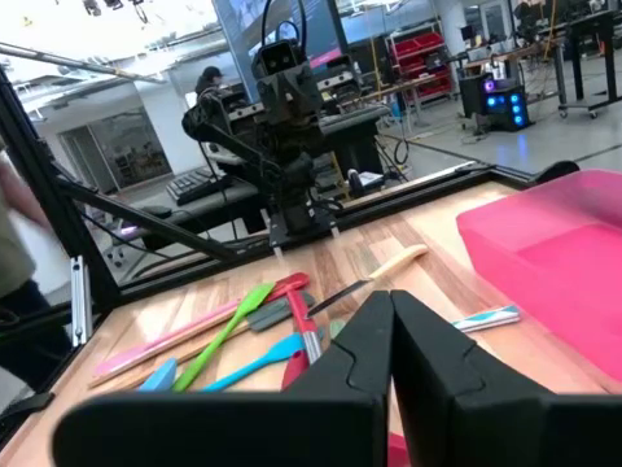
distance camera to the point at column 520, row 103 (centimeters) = 445.2
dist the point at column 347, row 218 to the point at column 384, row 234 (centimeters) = 10.7
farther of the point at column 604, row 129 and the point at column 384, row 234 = point at column 604, row 129
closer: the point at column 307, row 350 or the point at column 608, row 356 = point at column 608, row 356
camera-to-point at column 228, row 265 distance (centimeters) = 76.7
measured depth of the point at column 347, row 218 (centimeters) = 77.5
